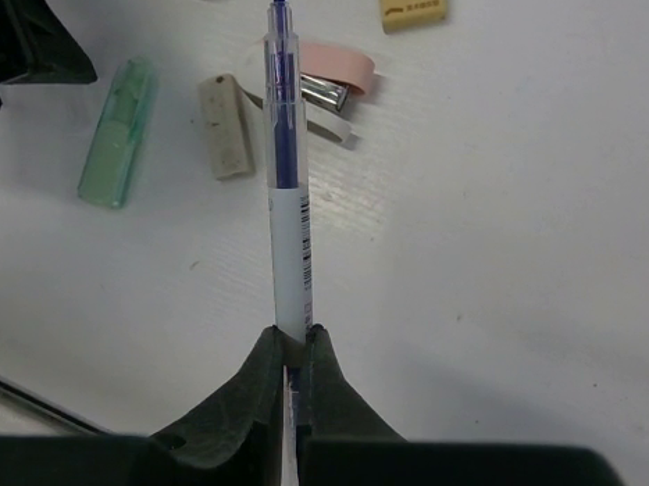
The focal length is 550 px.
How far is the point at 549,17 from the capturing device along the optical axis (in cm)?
27.7

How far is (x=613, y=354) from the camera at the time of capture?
26.3 centimetres

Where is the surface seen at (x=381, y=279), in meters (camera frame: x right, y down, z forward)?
(0.030, 0.019, 0.284)

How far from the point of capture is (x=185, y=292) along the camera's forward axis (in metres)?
0.30

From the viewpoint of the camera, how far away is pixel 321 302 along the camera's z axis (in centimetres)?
28.9

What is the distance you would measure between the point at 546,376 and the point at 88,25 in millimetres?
319

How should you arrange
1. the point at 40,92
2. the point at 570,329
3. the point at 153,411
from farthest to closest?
the point at 40,92 → the point at 153,411 → the point at 570,329

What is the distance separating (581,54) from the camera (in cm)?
27.4

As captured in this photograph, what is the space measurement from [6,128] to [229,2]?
0.15m

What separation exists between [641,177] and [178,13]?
25.9cm

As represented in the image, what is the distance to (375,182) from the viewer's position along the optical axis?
28.8 centimetres

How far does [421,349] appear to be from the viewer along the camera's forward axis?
27.9cm

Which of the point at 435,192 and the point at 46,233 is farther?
the point at 46,233

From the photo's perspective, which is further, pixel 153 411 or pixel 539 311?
pixel 153 411

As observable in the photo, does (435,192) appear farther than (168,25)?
No

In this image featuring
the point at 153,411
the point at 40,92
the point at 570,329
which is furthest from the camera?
the point at 40,92

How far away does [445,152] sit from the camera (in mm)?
282

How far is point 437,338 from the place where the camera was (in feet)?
0.91

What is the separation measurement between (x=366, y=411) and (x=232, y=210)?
8.82 inches

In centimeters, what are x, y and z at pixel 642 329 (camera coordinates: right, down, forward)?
(15.4, 4.2, 26.1)

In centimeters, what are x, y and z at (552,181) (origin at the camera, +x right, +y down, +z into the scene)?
(11.3, -3.0, 27.3)

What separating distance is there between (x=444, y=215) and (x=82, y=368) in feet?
0.73

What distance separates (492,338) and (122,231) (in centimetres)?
21.1
